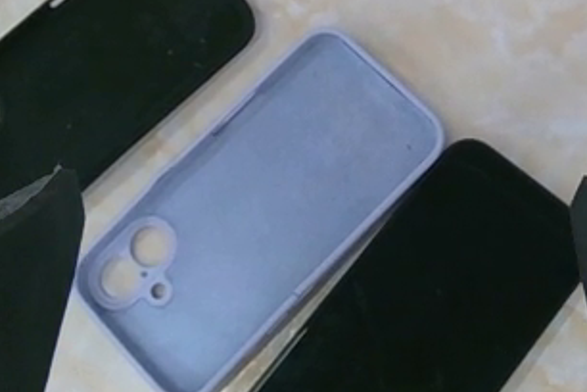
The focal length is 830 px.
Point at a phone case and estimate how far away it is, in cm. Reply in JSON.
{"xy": [279, 191], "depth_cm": 33.8}
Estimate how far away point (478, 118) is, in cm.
34.4
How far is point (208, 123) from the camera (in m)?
0.353
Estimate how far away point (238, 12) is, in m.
0.362
